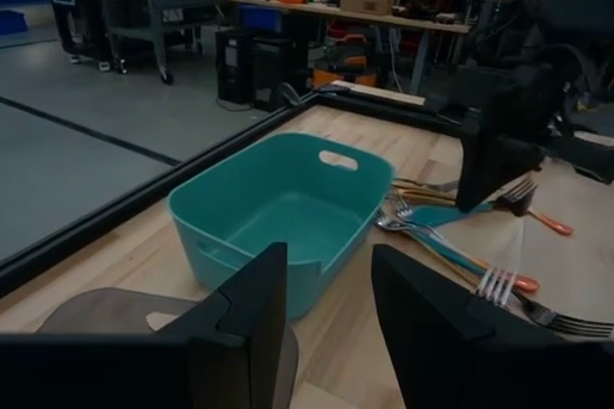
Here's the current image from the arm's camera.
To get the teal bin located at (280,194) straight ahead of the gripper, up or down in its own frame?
Move the gripper down.
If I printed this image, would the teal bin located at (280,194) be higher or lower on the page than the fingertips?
In the image, the teal bin located at (280,194) appears higher than the fingertips.
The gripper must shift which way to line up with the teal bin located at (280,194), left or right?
Left for the teal bin located at (280,194).
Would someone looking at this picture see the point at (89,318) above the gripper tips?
No.
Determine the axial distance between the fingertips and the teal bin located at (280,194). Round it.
The teal bin located at (280,194): 13 in.
